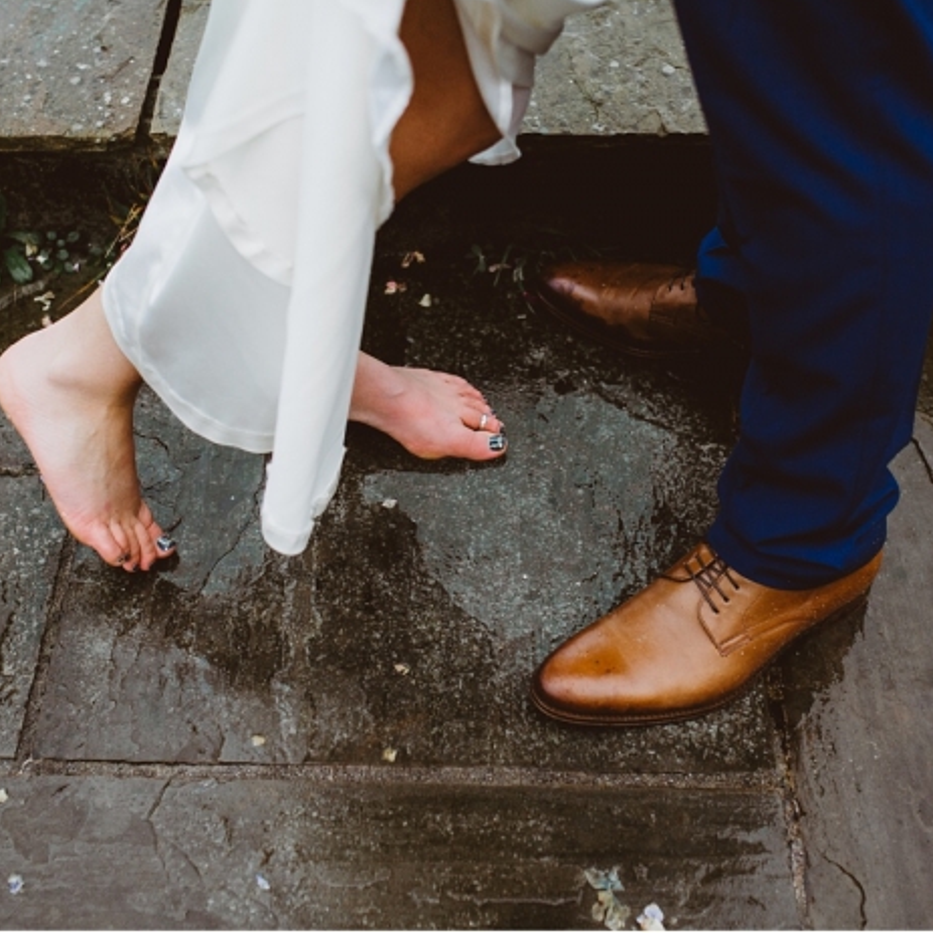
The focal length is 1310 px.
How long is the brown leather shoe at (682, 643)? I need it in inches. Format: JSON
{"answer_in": 13.0}

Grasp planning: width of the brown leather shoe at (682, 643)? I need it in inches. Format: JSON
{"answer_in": 4.9}

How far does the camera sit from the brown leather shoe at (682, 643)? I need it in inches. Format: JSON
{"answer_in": 46.4}

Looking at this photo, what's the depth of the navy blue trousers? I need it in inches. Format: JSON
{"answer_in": 34.4}

